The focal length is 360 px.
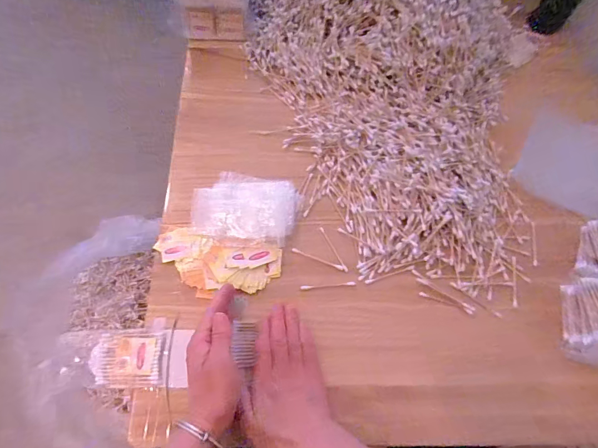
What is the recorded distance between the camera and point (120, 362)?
1.286 ft

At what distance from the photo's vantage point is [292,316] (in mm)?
438

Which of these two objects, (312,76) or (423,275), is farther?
(312,76)

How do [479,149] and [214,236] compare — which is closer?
[214,236]

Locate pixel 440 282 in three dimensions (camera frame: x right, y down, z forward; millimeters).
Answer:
(183, 76, 481)

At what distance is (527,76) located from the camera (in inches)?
25.26

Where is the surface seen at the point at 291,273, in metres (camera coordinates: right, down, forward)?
(-0.011, 0.065, 0.468)

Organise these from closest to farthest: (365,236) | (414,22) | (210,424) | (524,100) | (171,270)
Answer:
1. (210,424)
2. (171,270)
3. (365,236)
4. (414,22)
5. (524,100)

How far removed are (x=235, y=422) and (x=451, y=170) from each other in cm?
43.8

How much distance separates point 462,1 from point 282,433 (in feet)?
2.099

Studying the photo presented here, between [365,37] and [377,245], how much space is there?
0.350 metres

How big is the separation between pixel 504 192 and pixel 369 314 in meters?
0.282

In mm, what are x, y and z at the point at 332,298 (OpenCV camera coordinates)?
(42, 94, 460)

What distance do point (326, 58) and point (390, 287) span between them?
38.3 centimetres

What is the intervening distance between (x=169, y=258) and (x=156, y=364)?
129 mm

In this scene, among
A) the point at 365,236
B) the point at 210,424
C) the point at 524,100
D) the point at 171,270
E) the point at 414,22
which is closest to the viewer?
the point at 210,424

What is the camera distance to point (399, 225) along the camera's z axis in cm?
49.9

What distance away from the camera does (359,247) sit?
493 mm

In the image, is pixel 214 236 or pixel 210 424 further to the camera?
pixel 214 236

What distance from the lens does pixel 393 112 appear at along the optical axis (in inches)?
22.72

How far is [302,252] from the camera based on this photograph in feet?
1.586

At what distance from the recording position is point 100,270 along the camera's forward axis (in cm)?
85.8

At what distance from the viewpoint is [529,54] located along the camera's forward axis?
65.8 centimetres
